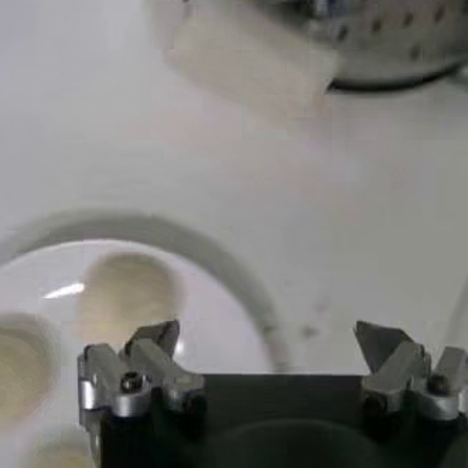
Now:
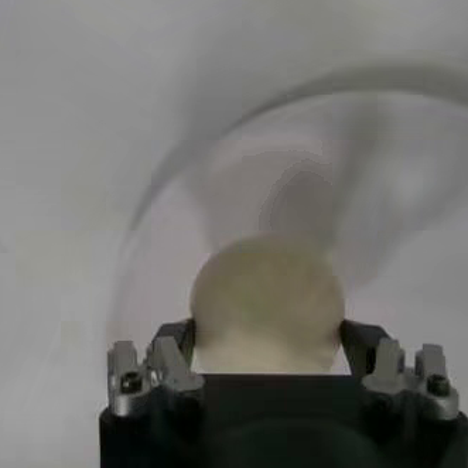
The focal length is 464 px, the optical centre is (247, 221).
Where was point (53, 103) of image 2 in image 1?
out of view
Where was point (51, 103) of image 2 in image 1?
out of view
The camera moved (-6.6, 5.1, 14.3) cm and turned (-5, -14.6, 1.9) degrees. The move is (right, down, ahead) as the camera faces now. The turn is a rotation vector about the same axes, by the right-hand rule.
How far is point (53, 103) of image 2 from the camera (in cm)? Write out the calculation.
In image 1: out of view, so can't triangulate
Depth ≈ 29.3 cm
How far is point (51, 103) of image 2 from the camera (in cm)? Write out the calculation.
In image 1: out of view, so can't triangulate
Depth ≈ 29.4 cm
